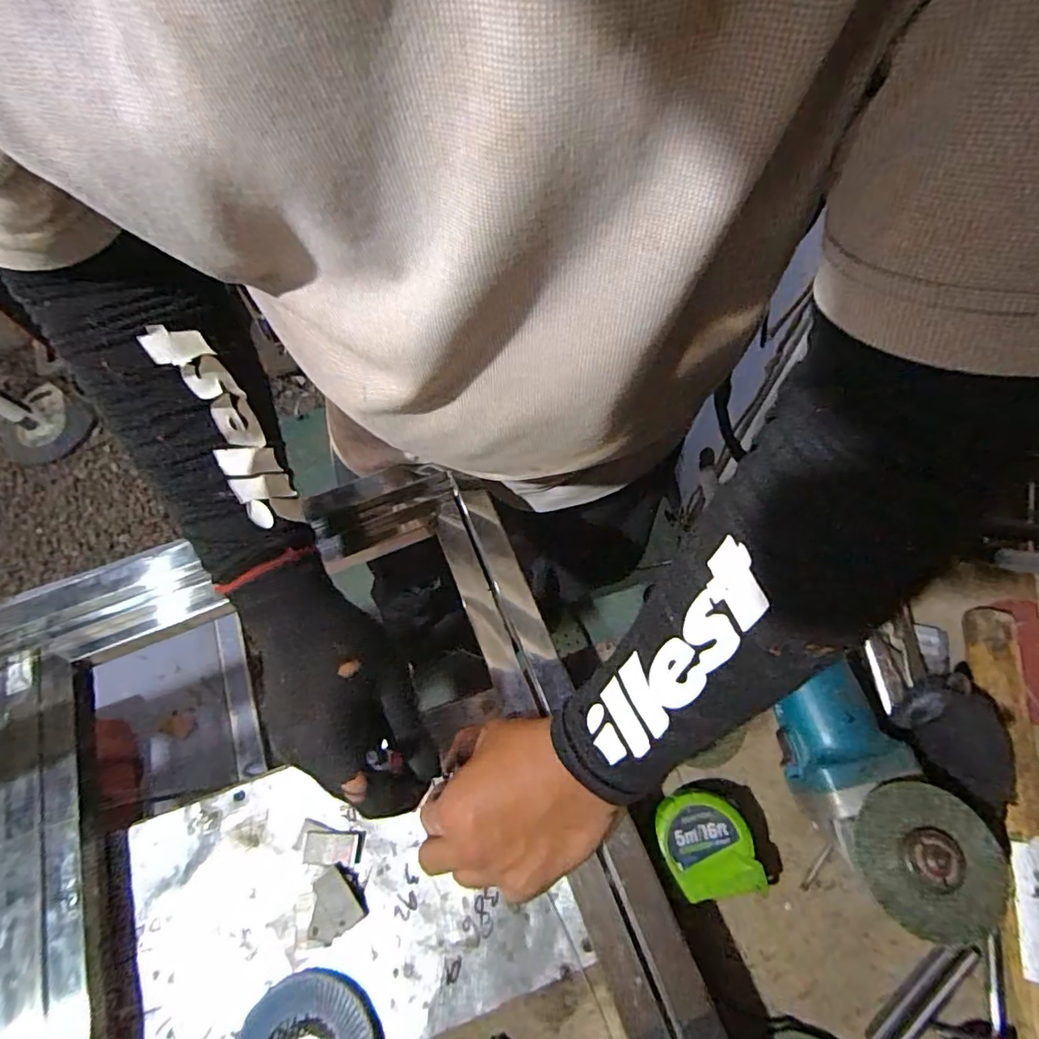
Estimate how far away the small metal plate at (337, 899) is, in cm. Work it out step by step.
Edge pixels: (330, 866), (330, 944)
True size ≈ 5.4 cm
Size in the image = 944 - 866 = 78 px
Focal length ≈ 550 px
Depth = focal length × true size / size in the image = 550 × 5.4 / 78 = 38.1 cm
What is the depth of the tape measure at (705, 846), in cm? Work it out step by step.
Edge pixels: (684, 789), (728, 897)
True size ≈ 8.1 cm
Size in the image = √((728 - 684)² + (897 - 789)²) = 117 px
Depth = focal length × true size / size in the image = 550 × 8.1 / 117 = 38.1 cm
